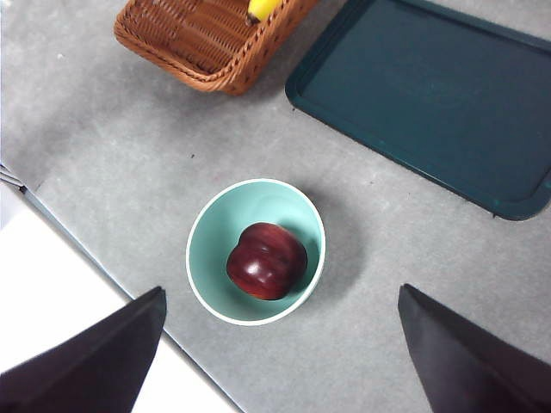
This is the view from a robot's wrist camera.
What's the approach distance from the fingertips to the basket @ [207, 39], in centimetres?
Estimated 40.4 cm.
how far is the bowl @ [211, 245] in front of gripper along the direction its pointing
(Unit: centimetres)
Close to 20.4 cm.
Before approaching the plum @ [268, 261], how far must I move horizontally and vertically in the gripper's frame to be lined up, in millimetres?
In the gripper frame, pointing the fingers straight at the plum @ [268, 261] calls for a shift of 12 mm to the left and 79 mm down.
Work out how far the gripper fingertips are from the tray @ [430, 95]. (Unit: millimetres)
roughly 308 mm
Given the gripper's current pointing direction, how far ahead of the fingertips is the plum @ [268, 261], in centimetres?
16.3 cm along the approach axis.
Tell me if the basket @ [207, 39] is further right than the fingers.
no
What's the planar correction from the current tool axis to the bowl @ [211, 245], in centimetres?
The sideways and vertical offset from the gripper's axis to the bowl @ [211, 245] is 6.4 cm to the left and 8.6 cm down.
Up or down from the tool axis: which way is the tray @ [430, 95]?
In gripper coordinates, pointing straight at the tray @ [430, 95] requires the gripper to move up.
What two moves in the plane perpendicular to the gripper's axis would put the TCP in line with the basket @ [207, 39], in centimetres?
Go 8.9 cm to the left and 8.9 cm up.
